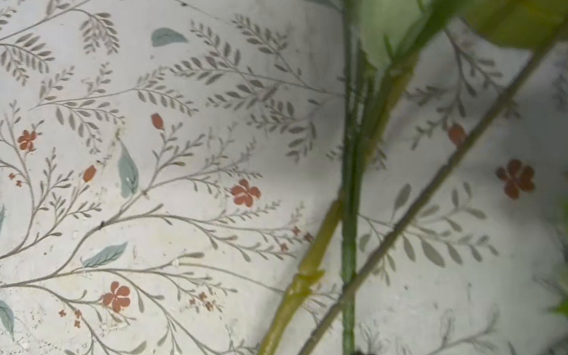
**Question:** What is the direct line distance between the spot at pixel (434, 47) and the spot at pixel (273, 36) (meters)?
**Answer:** 0.082

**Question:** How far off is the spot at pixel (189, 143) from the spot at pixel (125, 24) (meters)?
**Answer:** 0.082

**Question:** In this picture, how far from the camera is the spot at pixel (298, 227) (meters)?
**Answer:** 0.210

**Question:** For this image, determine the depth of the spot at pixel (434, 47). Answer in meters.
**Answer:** 0.223

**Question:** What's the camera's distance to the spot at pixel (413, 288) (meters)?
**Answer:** 0.211

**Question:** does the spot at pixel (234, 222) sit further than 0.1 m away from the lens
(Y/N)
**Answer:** Y

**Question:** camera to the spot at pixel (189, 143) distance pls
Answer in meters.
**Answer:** 0.211

